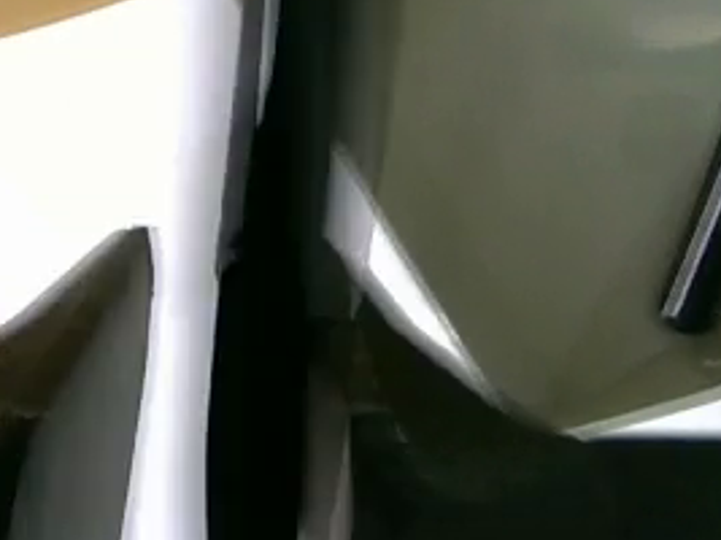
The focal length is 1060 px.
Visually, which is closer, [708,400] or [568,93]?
[708,400]

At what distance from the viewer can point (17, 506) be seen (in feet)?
0.23

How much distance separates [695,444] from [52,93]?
577 mm

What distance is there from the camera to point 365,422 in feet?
0.28

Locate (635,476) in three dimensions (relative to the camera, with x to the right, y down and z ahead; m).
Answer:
(0.009, 0.006, 0.035)

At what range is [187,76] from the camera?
447mm

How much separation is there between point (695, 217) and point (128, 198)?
398 millimetres

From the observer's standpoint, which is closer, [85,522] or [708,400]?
[85,522]

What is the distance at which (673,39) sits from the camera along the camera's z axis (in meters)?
0.20

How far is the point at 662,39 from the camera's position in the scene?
0.20m

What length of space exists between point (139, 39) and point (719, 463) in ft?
1.50

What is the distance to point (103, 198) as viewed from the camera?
0.57 metres

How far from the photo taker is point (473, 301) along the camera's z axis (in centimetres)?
20.8

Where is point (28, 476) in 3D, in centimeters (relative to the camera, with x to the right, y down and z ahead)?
(-2.3, 1.4, 7.5)

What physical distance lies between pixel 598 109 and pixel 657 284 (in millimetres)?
35

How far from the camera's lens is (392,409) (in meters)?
0.09

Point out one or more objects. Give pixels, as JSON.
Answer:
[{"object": "thin black stick", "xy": [263, 49]}]

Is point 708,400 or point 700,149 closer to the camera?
point 708,400
